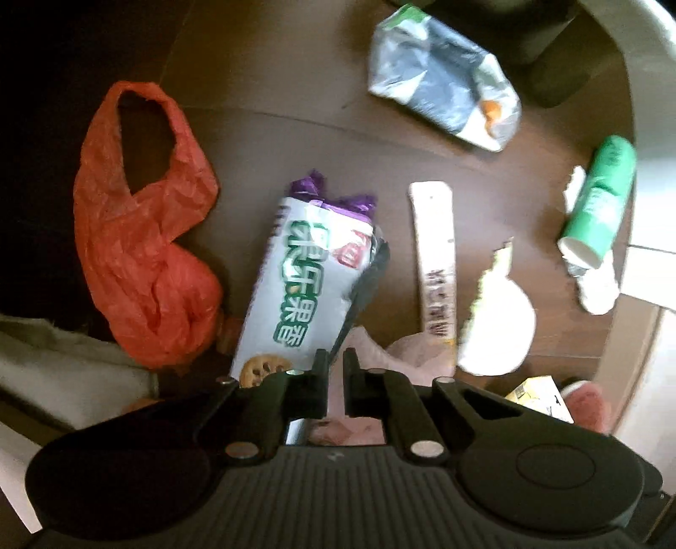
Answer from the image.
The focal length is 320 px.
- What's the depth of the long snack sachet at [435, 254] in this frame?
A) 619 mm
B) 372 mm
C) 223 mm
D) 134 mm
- C
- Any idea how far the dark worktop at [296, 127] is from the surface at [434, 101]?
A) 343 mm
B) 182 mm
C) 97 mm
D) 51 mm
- C
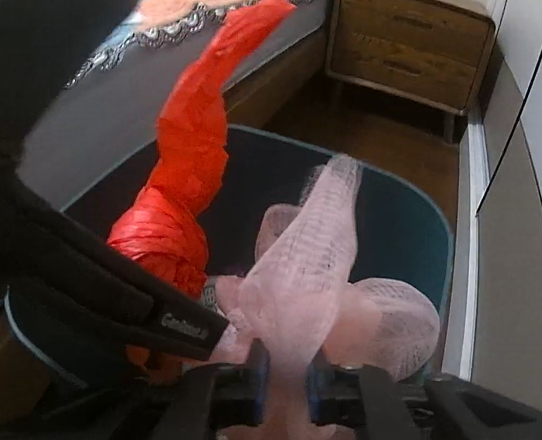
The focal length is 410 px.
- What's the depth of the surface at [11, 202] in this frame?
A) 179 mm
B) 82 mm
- B
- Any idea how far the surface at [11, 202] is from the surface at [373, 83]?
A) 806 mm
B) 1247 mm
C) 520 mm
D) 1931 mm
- B
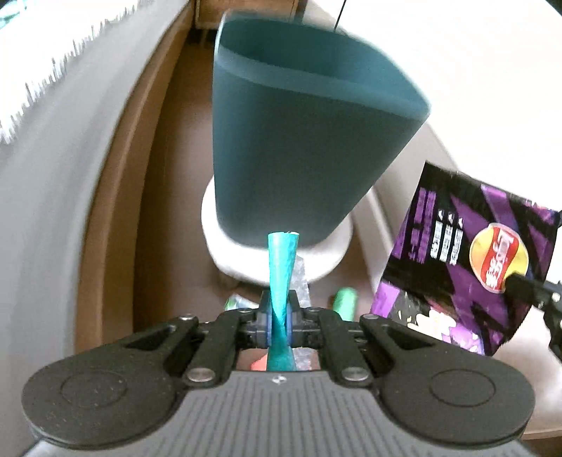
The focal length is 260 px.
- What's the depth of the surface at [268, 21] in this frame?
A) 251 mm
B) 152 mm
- A
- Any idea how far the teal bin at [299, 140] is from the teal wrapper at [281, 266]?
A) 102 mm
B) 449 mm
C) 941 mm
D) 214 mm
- A
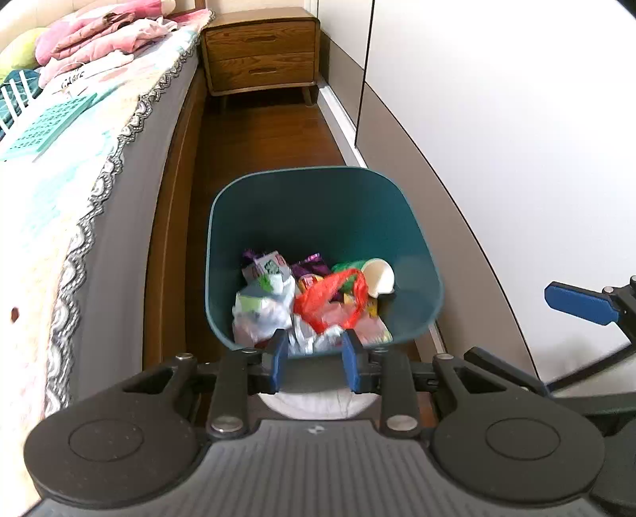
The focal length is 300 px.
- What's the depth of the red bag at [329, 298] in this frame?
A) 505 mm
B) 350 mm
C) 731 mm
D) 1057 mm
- B
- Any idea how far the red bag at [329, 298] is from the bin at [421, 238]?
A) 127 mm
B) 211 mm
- A
